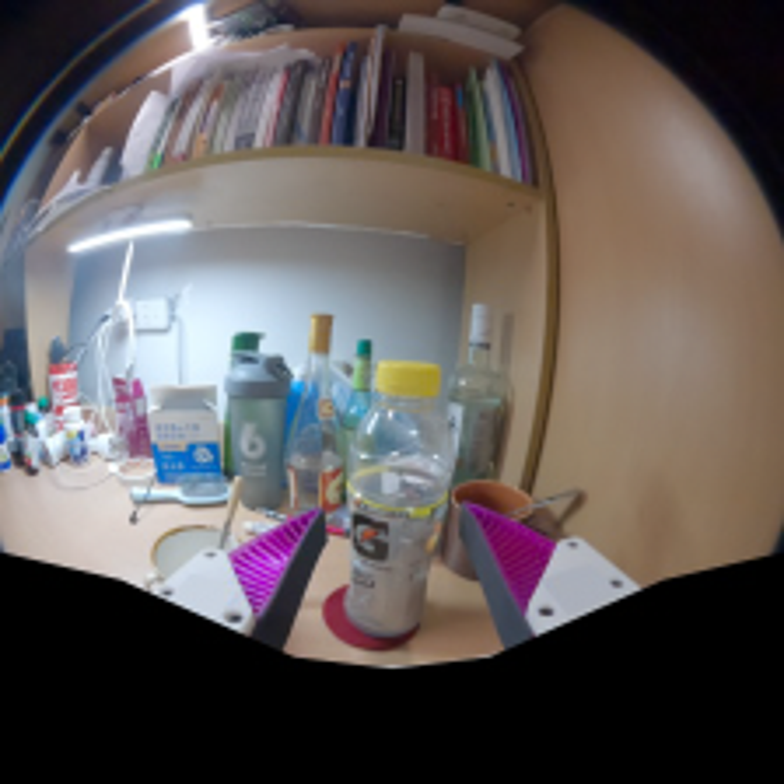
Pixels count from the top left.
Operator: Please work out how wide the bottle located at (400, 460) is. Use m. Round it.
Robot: approx. 0.06 metres
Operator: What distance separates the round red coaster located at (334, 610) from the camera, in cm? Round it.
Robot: approx. 23 centimetres
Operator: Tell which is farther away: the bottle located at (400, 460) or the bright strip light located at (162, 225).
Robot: the bright strip light
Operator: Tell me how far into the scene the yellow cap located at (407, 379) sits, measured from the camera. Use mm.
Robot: approx. 166 millimetres
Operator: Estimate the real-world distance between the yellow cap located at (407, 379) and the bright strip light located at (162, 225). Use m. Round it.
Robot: approx. 0.46 metres
